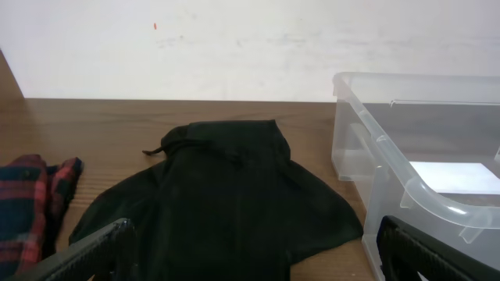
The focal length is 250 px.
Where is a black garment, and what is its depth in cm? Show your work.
Pixel: (233, 213)
Edge pixels: (94, 200), (344, 200)
Size in pixels = 344 - 94 = 250 px
Actual size ~ 30.0 cm
Depth = focal length * actual size / size in pixels = 250 * 30.0 / 250 = 30.0 cm
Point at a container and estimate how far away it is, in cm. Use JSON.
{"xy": [416, 153], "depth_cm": 42.7}
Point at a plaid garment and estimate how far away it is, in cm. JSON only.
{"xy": [37, 186], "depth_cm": 27.8}
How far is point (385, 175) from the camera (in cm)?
22.2
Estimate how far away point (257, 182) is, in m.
0.33
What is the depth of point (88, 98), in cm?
59.7
